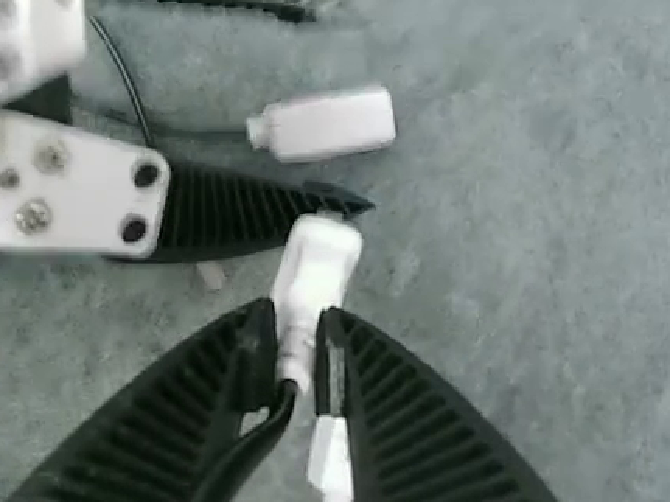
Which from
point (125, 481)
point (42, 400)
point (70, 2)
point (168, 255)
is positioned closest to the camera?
point (125, 481)

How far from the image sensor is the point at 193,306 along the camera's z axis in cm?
28.9

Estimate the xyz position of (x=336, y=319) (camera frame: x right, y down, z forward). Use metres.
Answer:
(0.000, 0.013, 0.133)

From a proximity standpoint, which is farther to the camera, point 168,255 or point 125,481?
point 168,255

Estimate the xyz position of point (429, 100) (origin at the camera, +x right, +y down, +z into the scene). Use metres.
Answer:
(0.041, -0.066, 0.303)

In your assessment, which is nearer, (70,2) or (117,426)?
(117,426)

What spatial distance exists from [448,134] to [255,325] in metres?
0.202

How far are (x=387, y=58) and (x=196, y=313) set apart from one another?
134 mm

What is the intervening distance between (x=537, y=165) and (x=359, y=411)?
9.28 inches

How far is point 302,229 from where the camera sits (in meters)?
0.152

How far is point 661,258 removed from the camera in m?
0.337

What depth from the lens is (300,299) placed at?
145mm

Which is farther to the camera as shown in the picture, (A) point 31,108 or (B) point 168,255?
(B) point 168,255

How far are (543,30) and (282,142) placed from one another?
0.136 m

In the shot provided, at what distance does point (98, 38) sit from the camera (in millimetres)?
270

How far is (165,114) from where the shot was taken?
0.913 ft

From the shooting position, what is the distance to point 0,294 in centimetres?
27.2

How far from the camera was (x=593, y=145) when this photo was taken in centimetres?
32.3

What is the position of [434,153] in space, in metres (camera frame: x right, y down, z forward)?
(0.044, -0.043, 0.305)

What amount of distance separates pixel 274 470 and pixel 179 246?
185mm

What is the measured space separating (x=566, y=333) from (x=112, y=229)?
0.252 m

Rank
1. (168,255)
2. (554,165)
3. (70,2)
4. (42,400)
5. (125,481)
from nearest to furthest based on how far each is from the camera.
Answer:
(125,481)
(70,2)
(168,255)
(42,400)
(554,165)

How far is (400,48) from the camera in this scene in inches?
11.71
